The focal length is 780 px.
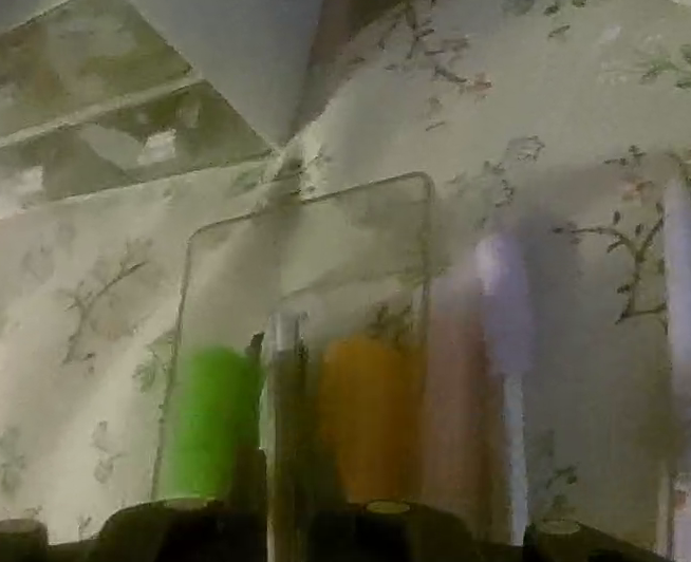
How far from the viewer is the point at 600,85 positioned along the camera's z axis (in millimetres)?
227

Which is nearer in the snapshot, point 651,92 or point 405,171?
point 651,92

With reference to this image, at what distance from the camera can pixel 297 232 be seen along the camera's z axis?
255 millimetres

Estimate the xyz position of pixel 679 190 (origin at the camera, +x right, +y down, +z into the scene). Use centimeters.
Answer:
(8.8, -2.4, 19.4)

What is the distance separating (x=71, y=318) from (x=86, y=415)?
0.045 meters

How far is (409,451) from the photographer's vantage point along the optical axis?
0.187 meters

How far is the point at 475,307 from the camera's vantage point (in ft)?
0.673

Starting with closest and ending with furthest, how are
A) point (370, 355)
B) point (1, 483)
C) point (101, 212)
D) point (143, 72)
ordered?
1. point (370, 355)
2. point (143, 72)
3. point (1, 483)
4. point (101, 212)

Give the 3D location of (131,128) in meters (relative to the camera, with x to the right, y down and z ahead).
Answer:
(-0.076, -0.055, 0.272)

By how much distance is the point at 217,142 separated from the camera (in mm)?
272

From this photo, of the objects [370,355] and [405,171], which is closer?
[370,355]

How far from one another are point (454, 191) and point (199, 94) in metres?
0.088

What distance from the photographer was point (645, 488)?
0.171m

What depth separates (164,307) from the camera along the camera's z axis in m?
0.267

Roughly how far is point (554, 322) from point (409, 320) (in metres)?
0.040

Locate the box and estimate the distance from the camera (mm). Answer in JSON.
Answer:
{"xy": [311, 228], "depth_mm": 253}

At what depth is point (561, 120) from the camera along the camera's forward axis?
22.8 cm

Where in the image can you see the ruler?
(286, 471)

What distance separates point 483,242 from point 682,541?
9.5 centimetres
